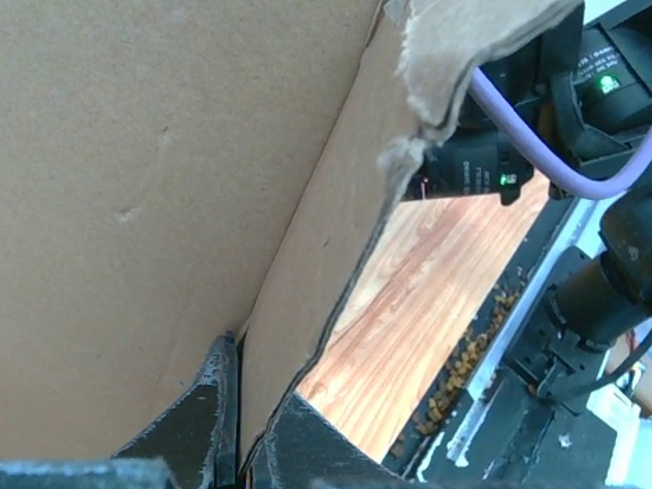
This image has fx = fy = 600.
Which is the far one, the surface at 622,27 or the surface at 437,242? surface at 437,242
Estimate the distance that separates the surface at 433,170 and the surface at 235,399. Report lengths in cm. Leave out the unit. 24.2
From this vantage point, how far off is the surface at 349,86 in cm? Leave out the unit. 10.1
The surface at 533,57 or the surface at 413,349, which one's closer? surface at 533,57
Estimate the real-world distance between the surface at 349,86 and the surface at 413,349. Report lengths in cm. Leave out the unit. 36.2
